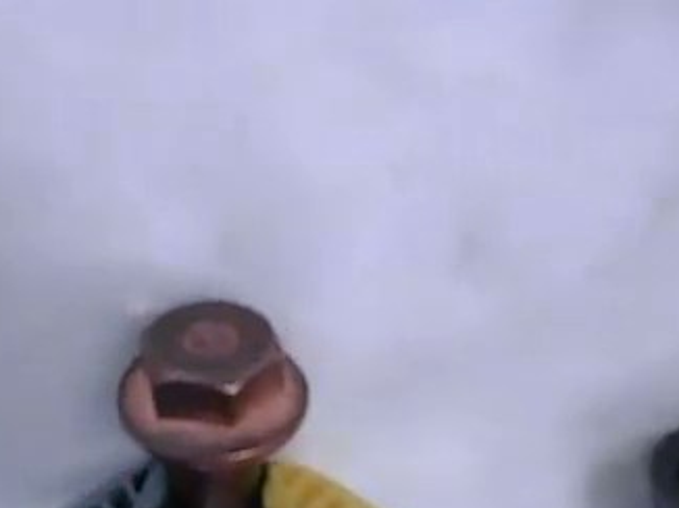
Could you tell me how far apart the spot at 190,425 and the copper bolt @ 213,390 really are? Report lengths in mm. 6 mm
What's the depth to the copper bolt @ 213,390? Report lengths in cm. 9.7 cm
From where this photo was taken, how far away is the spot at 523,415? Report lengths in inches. 4.6 in
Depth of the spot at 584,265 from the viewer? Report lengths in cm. 10.7 cm
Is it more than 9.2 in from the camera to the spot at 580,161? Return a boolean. False
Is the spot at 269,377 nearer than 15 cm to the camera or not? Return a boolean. True
